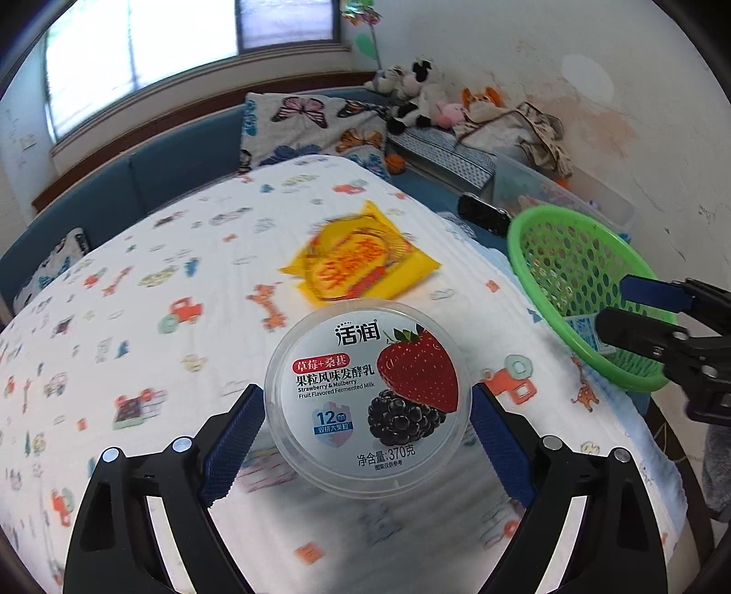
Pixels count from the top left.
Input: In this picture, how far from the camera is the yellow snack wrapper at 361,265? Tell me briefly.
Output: 198 mm, roughly.
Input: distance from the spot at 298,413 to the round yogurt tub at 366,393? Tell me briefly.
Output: Just about 28 mm.
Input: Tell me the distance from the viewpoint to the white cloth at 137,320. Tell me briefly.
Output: Roughly 198 mm.
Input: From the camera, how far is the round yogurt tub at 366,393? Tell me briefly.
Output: Close to 109 mm.
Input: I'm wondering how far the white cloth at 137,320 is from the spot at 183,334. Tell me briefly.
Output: ~69 mm
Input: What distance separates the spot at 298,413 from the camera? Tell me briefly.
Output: The camera is 104 mm from the spot at 298,413.
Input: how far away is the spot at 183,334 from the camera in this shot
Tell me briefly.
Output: Around 189 mm.
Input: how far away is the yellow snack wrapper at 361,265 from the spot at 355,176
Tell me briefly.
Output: About 216 mm.
